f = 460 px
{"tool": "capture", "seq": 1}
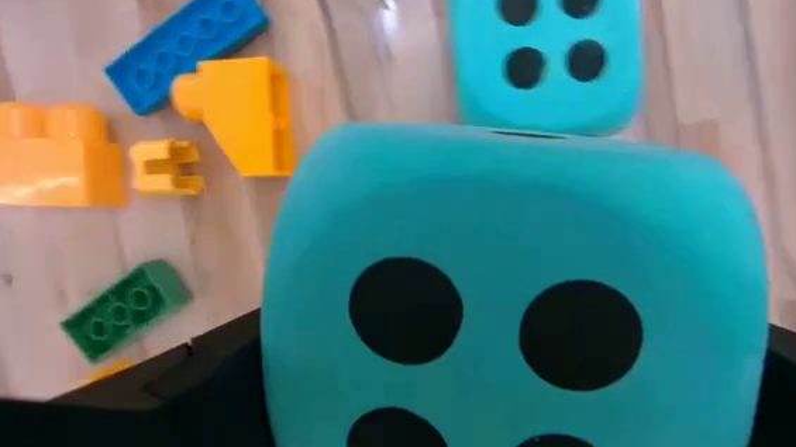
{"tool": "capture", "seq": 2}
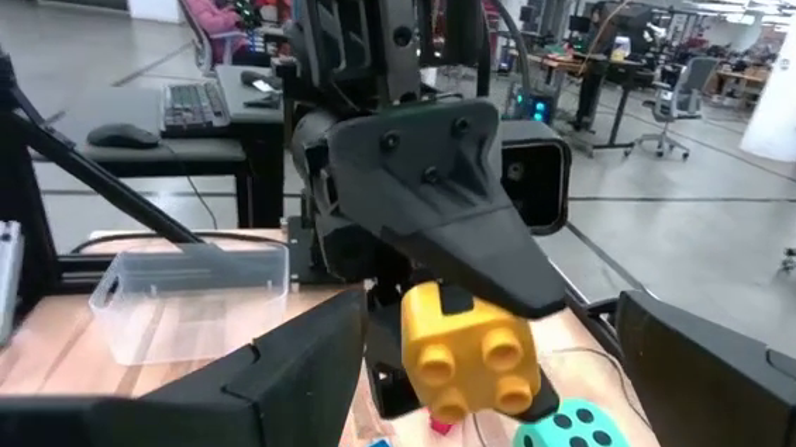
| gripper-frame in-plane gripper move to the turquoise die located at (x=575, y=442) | Right: 96 millimeters; down: 256 millimeters |
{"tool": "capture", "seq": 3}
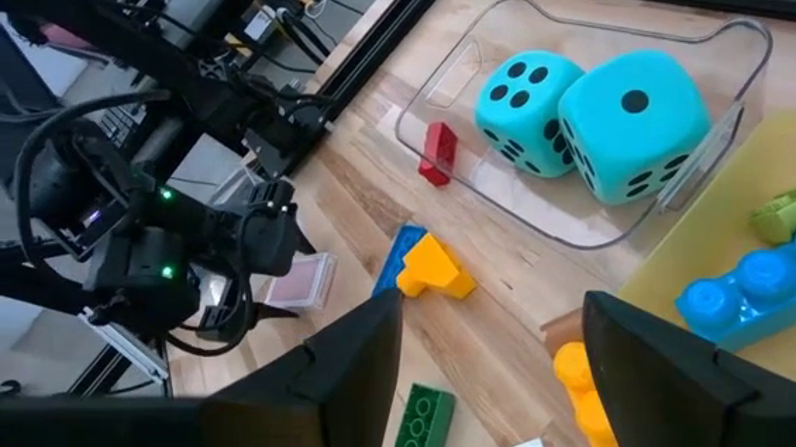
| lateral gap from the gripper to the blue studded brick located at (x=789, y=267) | Right: 166 millimeters |
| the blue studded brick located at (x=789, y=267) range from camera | 238 millimeters |
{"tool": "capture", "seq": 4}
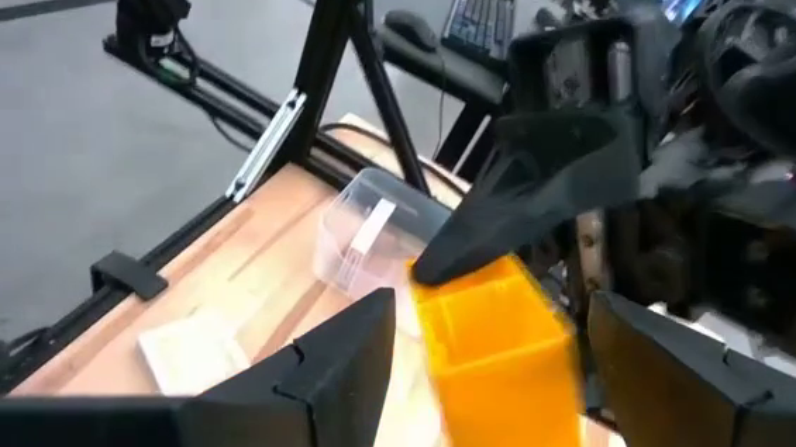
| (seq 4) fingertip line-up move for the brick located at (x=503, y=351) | Right: 1 millimeter; down: 5 millimeters |
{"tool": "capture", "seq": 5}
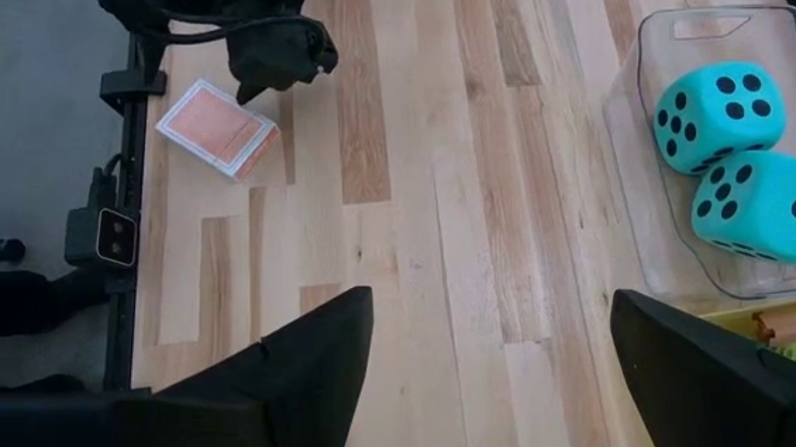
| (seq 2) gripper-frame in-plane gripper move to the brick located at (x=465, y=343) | Left: 7 millimeters; down: 8 millimeters |
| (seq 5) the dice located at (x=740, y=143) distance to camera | 397 millimeters |
